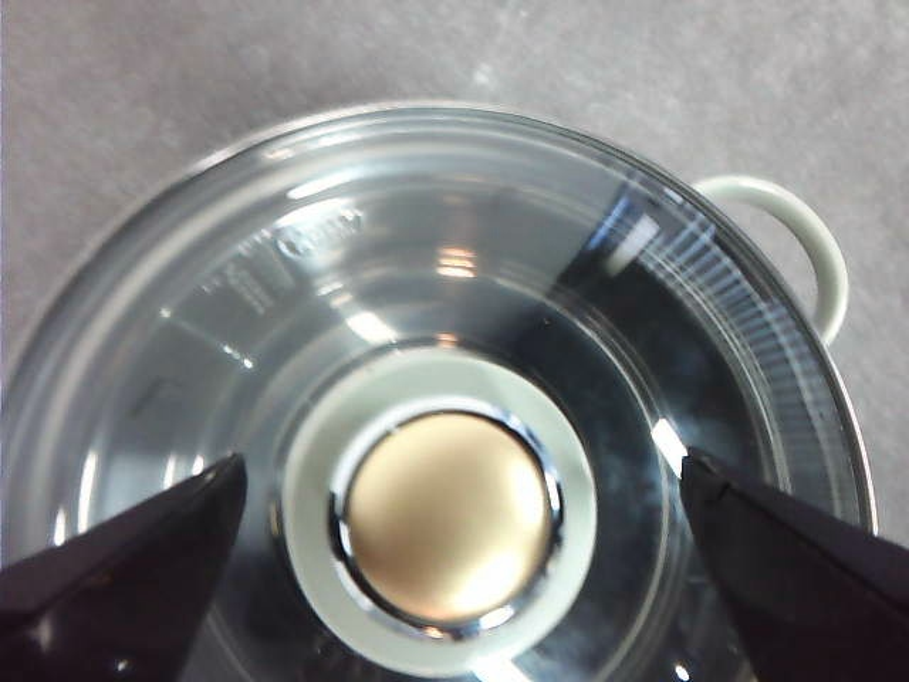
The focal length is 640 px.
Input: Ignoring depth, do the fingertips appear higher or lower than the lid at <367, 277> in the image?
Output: Lower
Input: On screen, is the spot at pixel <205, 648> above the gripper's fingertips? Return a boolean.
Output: False
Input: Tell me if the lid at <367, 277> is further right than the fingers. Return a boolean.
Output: False
